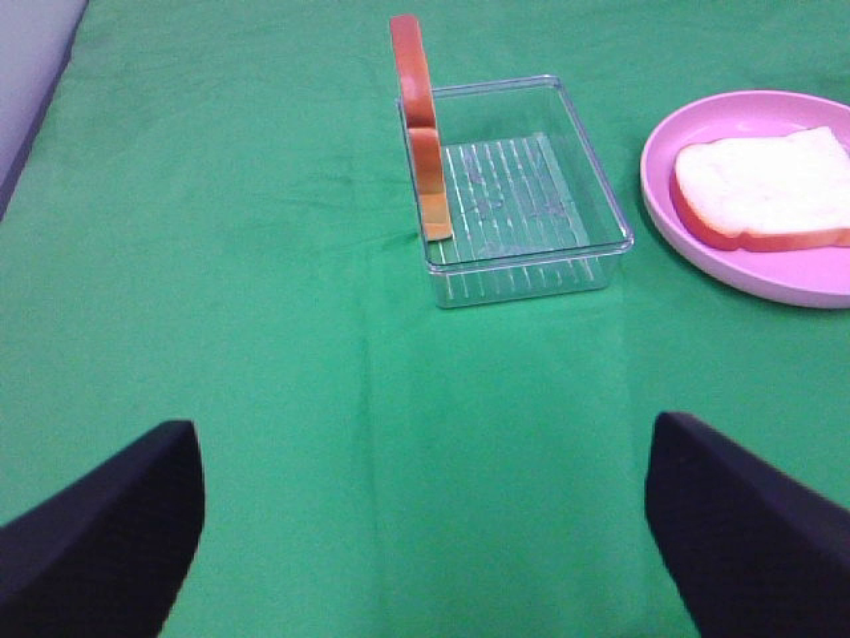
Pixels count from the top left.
Which sideways direction should the gripper take to line up with the bread near x=751, y=193? Right
Which direction should the gripper move sideways to give the plate near x=810, y=278 a wide berth? Left
